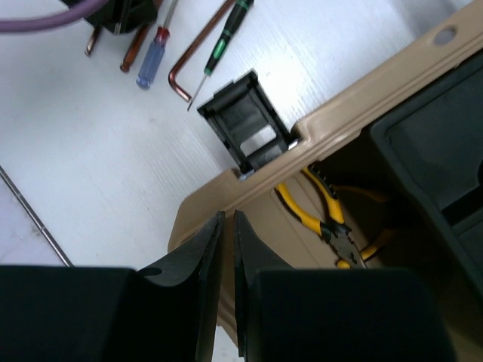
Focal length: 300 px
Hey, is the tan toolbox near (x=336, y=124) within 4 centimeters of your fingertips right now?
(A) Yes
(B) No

(B) No

